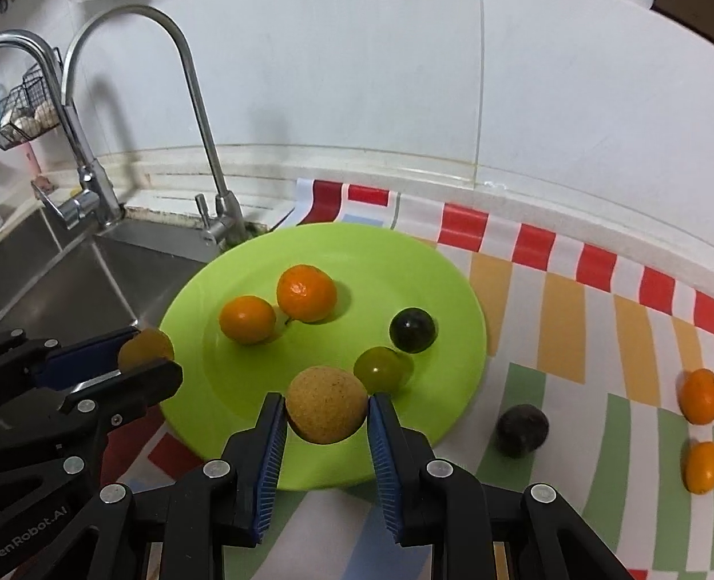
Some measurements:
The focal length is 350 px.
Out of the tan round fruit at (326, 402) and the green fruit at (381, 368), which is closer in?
the tan round fruit
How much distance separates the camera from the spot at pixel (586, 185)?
10.3 inches
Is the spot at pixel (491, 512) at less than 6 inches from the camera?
yes
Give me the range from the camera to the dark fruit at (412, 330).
8.1 inches
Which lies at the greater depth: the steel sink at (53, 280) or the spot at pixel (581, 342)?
the steel sink at (53, 280)
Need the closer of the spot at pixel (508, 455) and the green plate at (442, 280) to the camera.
the spot at pixel (508, 455)
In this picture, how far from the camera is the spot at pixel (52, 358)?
4.3 inches
